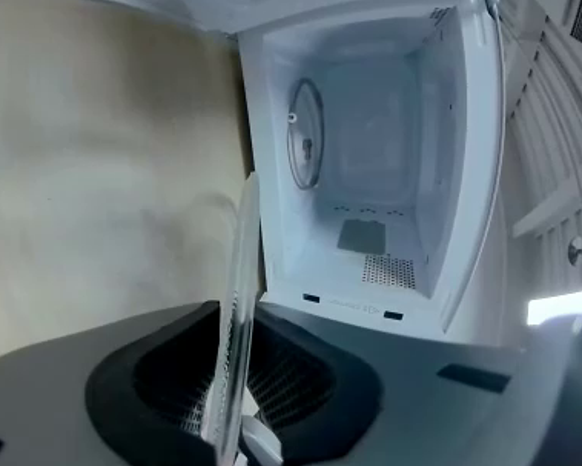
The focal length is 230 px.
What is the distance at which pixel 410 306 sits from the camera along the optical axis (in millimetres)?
271

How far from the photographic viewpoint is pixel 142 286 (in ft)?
0.510

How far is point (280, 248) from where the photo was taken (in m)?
0.299

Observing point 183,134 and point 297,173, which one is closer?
point 183,134

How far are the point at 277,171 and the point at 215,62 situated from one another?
134 millimetres

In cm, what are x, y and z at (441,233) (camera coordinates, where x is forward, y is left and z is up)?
(26.8, -17.8, -0.5)

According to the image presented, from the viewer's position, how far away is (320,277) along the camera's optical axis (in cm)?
31.6

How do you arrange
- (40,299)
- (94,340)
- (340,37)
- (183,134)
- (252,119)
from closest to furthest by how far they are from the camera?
(94,340) < (40,299) < (183,134) < (252,119) < (340,37)

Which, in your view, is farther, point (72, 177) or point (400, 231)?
point (400, 231)

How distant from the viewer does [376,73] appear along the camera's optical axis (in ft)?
1.188

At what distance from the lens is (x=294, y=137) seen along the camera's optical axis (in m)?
0.304

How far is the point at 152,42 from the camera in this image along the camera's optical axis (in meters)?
0.114

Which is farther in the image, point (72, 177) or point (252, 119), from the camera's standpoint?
point (252, 119)

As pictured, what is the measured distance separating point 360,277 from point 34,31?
37.9 cm

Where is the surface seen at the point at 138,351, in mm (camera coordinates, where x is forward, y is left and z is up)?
(61, 45, -40)

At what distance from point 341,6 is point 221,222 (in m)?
0.234

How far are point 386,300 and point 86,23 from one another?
37.2 centimetres

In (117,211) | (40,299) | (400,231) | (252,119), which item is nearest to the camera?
(40,299)

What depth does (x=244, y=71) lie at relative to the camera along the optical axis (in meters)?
0.201

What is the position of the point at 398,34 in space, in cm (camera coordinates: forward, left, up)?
(24.7, -16.5, 25.4)

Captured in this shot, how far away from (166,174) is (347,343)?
16.3 centimetres

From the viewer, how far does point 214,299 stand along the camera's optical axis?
253 mm

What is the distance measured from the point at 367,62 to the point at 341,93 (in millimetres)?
74
